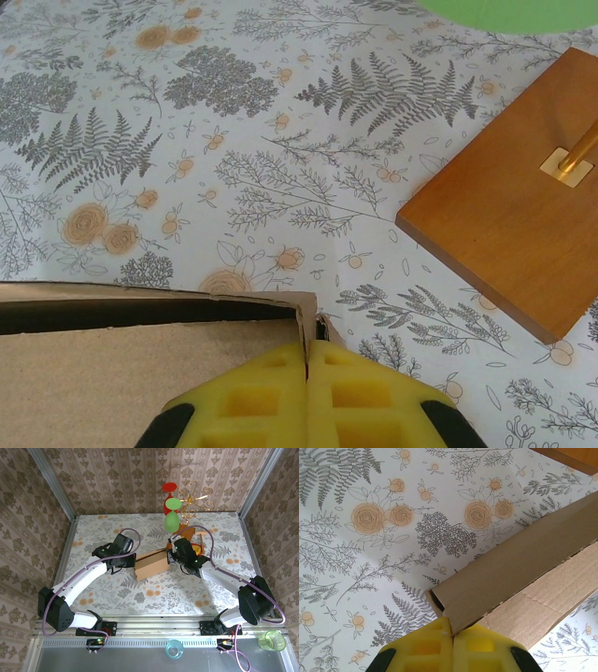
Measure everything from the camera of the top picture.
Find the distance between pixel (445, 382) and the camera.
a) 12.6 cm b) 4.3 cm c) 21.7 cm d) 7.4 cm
c

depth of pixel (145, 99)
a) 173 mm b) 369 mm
b

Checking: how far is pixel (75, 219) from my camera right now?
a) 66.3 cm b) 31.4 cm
b

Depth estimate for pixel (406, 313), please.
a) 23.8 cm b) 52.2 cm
a

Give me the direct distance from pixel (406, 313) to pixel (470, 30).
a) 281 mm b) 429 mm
a

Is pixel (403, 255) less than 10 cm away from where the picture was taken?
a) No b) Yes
a

